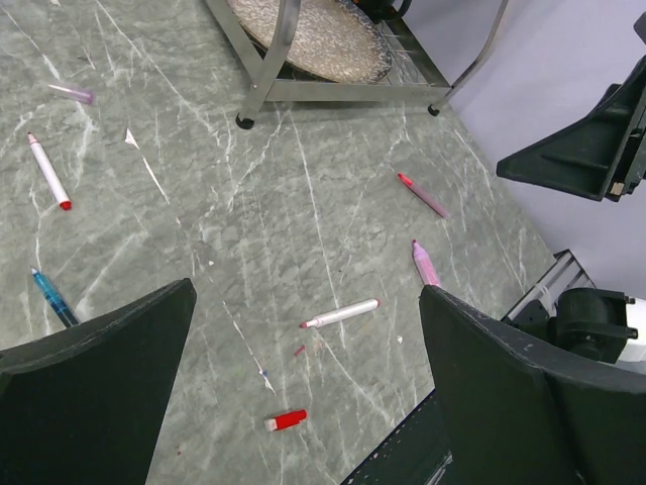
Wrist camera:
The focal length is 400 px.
**How far off is the pinkish pen near (422,194) from whoever took this picture in inches? Use a full sentence.**
From the viewpoint of this photo, the pinkish pen near (422,194) is 24.1 in away.

**Tell me the distance from the viewpoint to the point at (211,38). Use inches. Use a full sentence.**
The camera sees the point at (211,38) at a depth of 21.3 in.

**Report the point-to-point distance between the point at (399,316) and the point at (211,38). Use inches. Use a full sentence.**
The distance from the point at (399,316) to the point at (211,38) is 17.8 in.

**Work out which of the teal pen near (50,296) and the point at (327,383) is closer to the camera. Use a full sentence.**
In the comparison between the teal pen near (50,296) and the point at (327,383), the closer to the camera is the teal pen near (50,296).

**Depth reading at the point at (201,155) in inches? Use a full sentence.**
The range from the camera to the point at (201,155) is 18.0 in.

**Depth comparison between the point at (474,178) and the point at (91,451): which is farther? Use a full sentence.**
Between the point at (91,451) and the point at (474,178), the one that lies farther from the camera is the point at (474,178).

